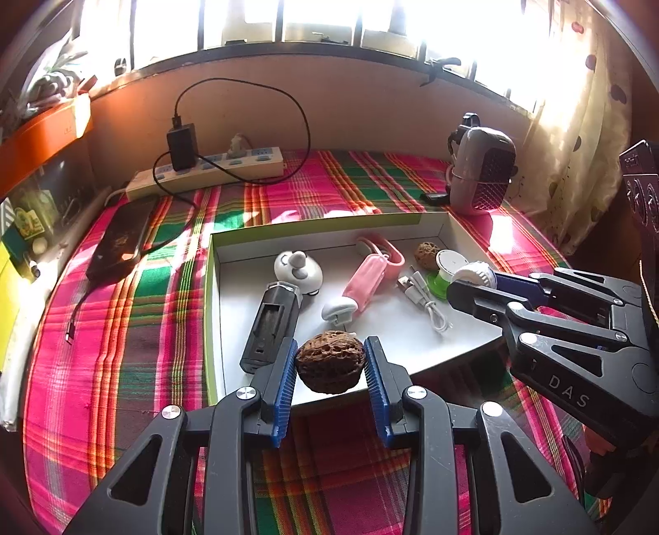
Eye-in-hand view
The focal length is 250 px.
1. Tell me how far into the scene the spot at (327,356) sits, measured from the camera. I need it in cm.
10.2
2. Tell me how far into the scene the spot at (195,408) sits, measured from the camera. I need it in cm.
13.3
3. Tell me how far into the scene the spot at (507,157) sits, measured from the camera. I need it in cm.
26.2
4. Tell me how far into the scene the spot at (138,189) sits, measured from the camera. I need it in cm.
28.3
5. Tell me how far into the scene the spot at (225,159) sits, measured from the camera. I need it in cm.
33.5
6. Tell me how far into the scene the spot at (307,326) sits, measured from the camera. I need it in cm.
18.3
7. How far is the spot at (327,356) to the spot at (307,326), in cm?
8.3
8. what is distance of the spot at (529,368) to the camera
I need it in cm.
7.4
